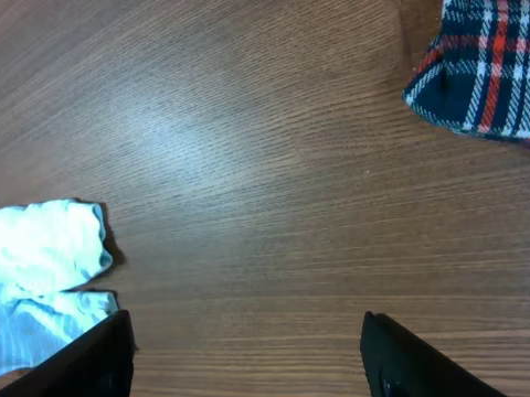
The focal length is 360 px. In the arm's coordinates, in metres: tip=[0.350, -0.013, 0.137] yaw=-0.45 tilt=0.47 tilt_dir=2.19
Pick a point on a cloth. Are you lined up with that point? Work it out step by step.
Cloth: at (28, 253)
Spot straight below the gripper: (352, 208)
Error right in the picture ≈ -0.336 m
Error up in the picture ≈ -0.084 m
Picture right, in the arm's axes = (cos(yaw), sin(yaw)) = (cos(-0.45), sin(-0.45)) = (0.900, -0.435)
Picture up, in the arm's axes = (-sin(yaw), cos(yaw)) = (0.435, 0.900)
Move = error right × picture right + error up × picture up = -0.336 × (0.900, -0.435) + (-0.084) × (0.435, 0.900) = (-0.339, 0.071) m
Target = tip + move = (0.350, -0.013) + (-0.339, 0.071) = (0.011, 0.058) m
Distance to move = √((-0.339)² + 0.071²) = 0.346 m
Lined up (within 0.02 m)? 0.346 ≥ 0.02, so no
